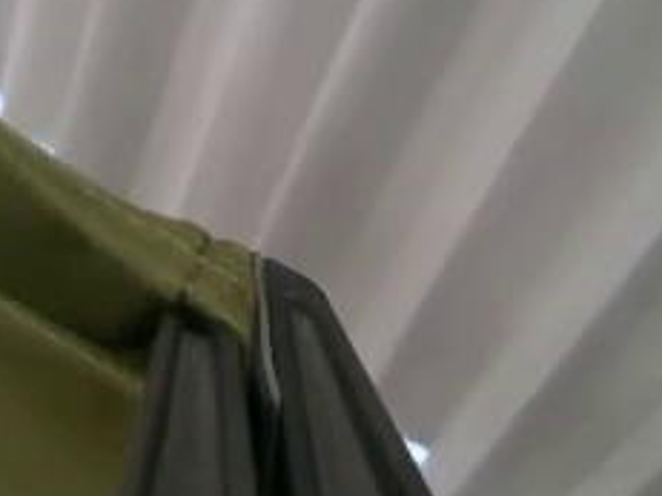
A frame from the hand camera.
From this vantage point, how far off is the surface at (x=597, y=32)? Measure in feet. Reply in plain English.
The surface at (x=597, y=32) has a depth from the camera of 3.7 feet.

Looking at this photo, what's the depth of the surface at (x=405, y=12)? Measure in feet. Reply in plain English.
Along the camera's viewing axis, the surface at (x=405, y=12) is 4.0 feet out.

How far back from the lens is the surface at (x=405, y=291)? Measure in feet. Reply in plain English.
The distance from the camera to the surface at (x=405, y=291) is 4.4 feet.

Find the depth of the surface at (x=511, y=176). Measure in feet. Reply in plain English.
The camera sees the surface at (x=511, y=176) at a depth of 4.0 feet.

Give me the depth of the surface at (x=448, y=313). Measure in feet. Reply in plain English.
From the viewpoint of this photo, the surface at (x=448, y=313) is 4.4 feet away.

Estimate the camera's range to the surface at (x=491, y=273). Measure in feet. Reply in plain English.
The depth of the surface at (x=491, y=273) is 4.2 feet.

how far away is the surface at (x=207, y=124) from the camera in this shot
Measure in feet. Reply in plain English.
The range from the camera to the surface at (x=207, y=124) is 4.7 feet.

